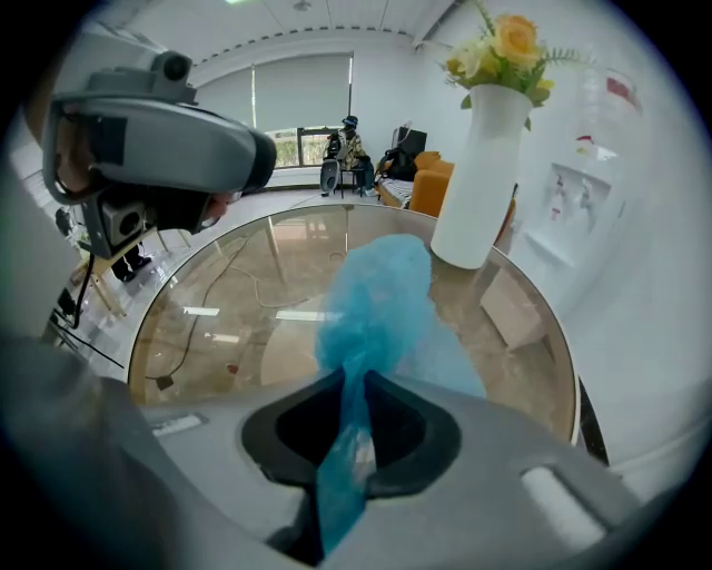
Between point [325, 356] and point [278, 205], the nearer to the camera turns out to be point [325, 356].
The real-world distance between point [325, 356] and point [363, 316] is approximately 3.7 centimetres.
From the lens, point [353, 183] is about 260.3 centimetres away.
